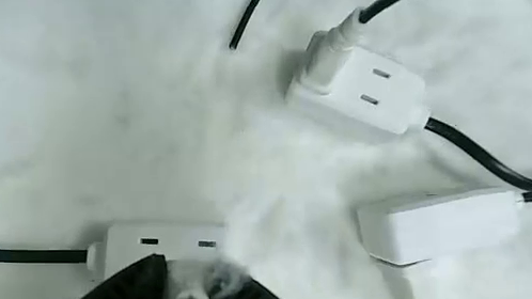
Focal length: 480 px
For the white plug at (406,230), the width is 0.9 inches.
